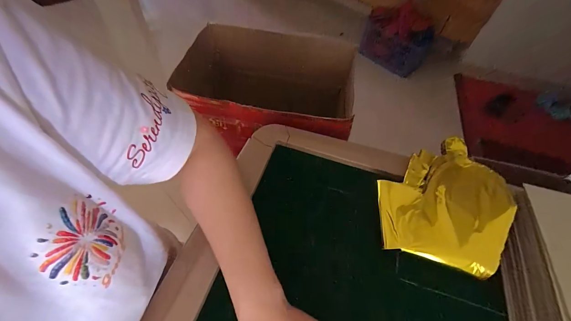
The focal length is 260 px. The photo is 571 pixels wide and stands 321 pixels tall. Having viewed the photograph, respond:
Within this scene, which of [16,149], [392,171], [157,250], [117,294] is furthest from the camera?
[392,171]

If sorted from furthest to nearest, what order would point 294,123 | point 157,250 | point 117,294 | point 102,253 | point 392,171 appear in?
point 294,123
point 392,171
point 157,250
point 117,294
point 102,253

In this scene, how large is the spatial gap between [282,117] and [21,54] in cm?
40.2

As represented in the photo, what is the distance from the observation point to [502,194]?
0.38 metres

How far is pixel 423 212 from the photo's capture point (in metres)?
0.36

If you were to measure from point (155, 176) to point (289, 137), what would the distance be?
0.807 feet

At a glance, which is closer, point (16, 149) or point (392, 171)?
point (16, 149)

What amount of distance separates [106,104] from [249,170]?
9.96 inches

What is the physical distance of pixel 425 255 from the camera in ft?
1.14

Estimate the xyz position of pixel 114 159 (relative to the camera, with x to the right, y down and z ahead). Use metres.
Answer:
(-0.138, -0.001, 0.209)

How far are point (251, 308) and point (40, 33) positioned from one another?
0.27m

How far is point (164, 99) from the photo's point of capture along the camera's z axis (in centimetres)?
25.0

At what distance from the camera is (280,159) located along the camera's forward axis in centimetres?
46.0

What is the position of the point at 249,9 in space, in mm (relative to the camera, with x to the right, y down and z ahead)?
(-77, -324, 556)

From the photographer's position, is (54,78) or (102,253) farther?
(102,253)

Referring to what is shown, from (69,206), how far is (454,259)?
0.42 metres

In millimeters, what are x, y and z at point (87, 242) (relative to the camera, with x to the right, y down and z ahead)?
(-150, 62, 196)

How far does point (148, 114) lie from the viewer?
221 millimetres

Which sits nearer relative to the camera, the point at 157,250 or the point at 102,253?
the point at 102,253

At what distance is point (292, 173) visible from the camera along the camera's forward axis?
457 millimetres

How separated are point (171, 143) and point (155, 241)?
0.431 feet

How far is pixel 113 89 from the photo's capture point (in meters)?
0.19

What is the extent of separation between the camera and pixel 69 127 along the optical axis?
0.18 meters
